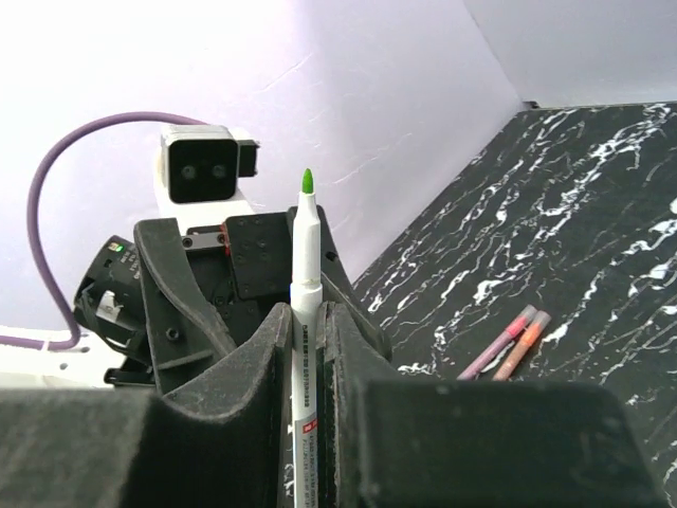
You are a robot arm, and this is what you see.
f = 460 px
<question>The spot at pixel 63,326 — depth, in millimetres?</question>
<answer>Approx. 688 mm.</answer>
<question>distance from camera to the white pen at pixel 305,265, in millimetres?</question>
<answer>Approx. 141 mm.</answer>
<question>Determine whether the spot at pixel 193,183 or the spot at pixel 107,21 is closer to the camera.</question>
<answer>The spot at pixel 193,183.</answer>
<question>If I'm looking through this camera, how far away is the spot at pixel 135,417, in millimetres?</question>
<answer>Approx. 32 mm.</answer>
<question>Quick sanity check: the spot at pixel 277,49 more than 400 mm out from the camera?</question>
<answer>Yes.</answer>
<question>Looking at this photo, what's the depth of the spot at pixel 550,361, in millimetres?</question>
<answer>Approx. 447 mm.</answer>
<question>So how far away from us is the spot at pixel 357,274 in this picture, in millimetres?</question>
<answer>Approx. 815 mm.</answer>
